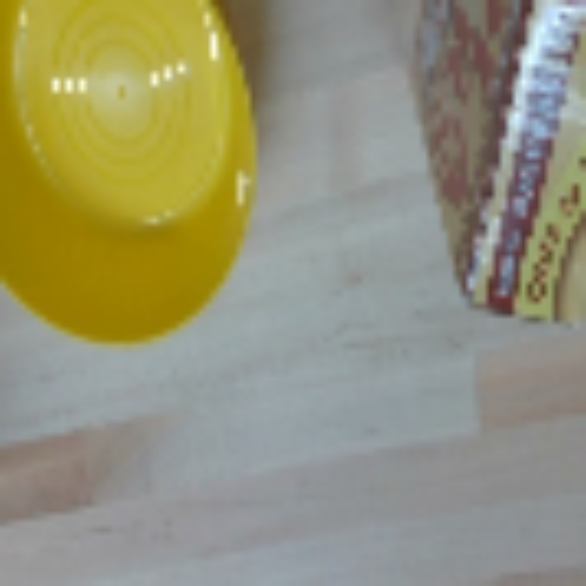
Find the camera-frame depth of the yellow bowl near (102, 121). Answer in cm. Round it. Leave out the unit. 35
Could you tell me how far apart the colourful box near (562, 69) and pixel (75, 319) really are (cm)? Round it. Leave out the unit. 21
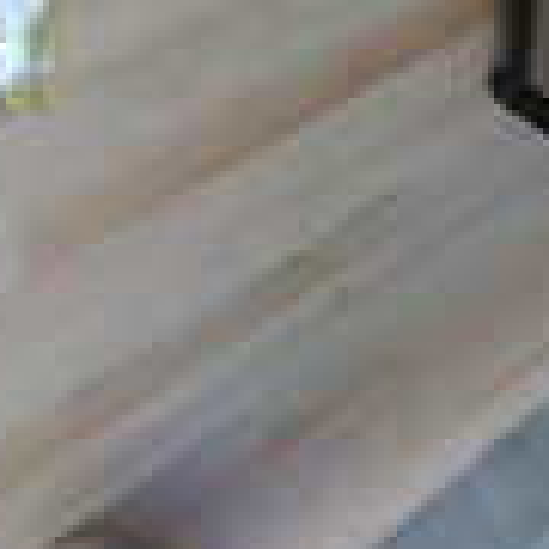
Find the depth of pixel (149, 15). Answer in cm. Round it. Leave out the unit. 46
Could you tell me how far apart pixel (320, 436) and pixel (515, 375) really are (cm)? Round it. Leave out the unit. 25
